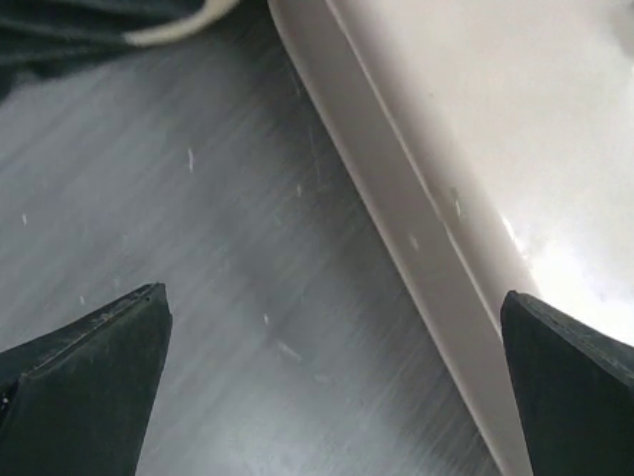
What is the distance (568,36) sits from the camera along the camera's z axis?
196mm

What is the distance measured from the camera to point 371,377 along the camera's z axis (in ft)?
1.184

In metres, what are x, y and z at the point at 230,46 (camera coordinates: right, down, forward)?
(-0.058, -0.128, 0.380)

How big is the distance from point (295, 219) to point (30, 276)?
0.520 ft

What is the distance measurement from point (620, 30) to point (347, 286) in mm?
222

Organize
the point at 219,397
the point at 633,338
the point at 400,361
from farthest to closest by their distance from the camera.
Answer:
the point at 400,361, the point at 219,397, the point at 633,338

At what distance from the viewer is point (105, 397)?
11.1 cm

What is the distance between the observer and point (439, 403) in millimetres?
368

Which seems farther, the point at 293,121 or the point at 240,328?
the point at 293,121

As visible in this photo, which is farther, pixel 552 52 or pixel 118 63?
pixel 118 63

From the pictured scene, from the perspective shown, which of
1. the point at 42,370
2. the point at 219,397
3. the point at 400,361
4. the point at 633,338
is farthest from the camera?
the point at 400,361

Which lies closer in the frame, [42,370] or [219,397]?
[42,370]

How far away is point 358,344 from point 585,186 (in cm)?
20.3

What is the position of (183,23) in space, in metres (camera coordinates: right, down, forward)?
(-0.078, -0.126, 0.334)

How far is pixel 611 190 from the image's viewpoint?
19.2 cm

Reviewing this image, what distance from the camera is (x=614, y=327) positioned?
0.623 feet

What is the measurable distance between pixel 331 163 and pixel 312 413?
163mm

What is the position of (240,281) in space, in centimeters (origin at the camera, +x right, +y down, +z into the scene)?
(-4.7, 2.7, 35.4)

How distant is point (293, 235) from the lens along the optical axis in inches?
14.44

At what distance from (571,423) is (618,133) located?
0.129 m

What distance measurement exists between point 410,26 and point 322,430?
0.246 metres

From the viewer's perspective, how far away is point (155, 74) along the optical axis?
365 mm

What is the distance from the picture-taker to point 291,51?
0.367 m
